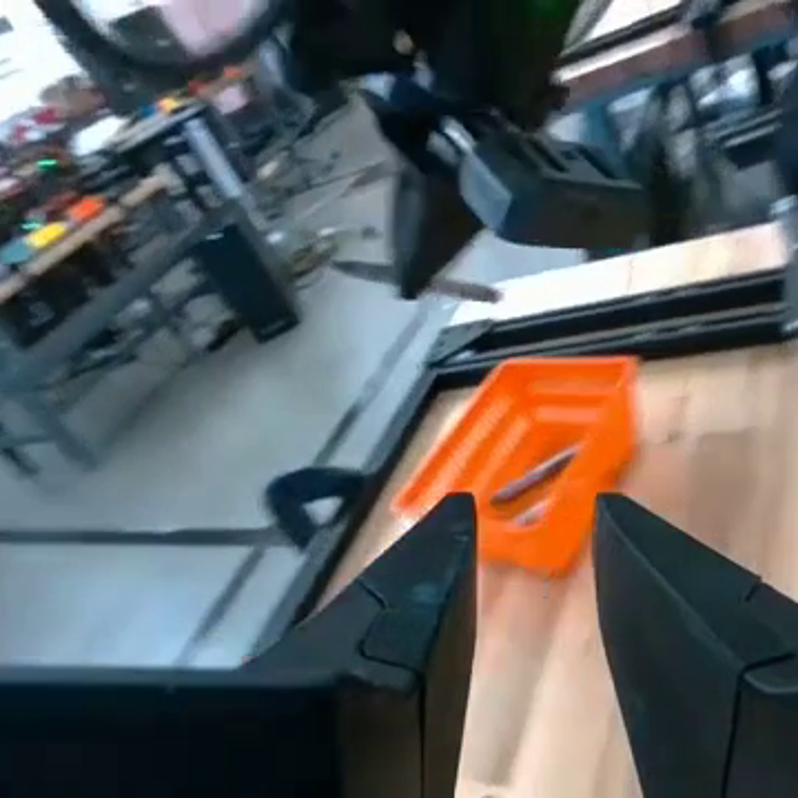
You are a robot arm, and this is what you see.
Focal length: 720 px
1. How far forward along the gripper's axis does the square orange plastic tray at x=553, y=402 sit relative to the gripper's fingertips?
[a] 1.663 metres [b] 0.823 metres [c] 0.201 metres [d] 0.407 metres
[d]
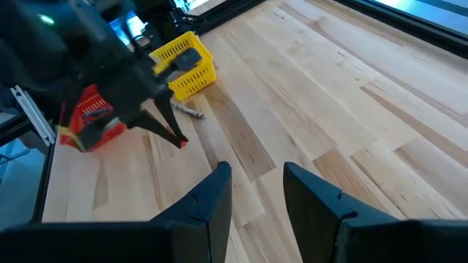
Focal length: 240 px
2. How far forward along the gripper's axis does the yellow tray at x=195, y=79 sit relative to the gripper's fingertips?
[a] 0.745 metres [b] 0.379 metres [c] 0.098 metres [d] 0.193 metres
[b]
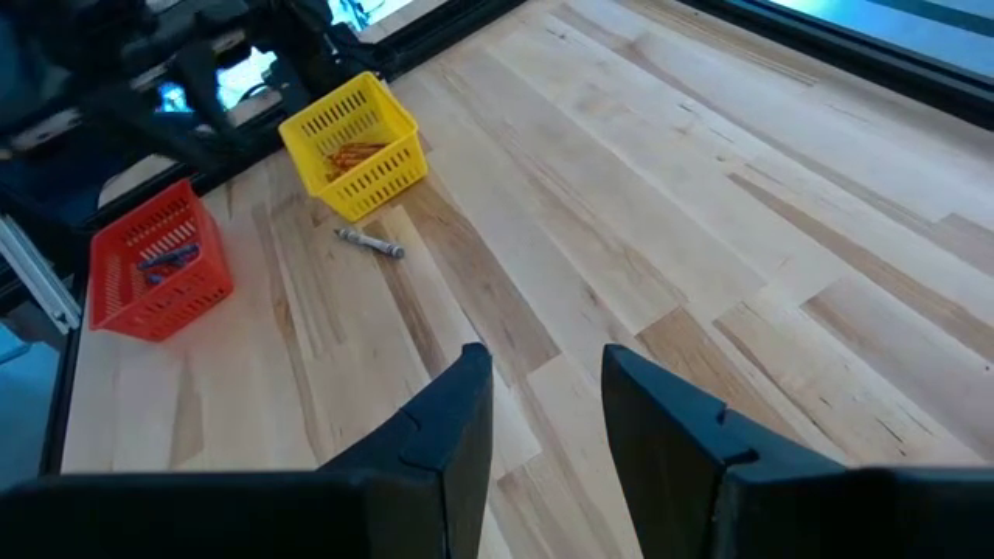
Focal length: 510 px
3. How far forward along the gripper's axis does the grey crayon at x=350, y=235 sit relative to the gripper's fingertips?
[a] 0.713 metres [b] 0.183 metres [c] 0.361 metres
[c]
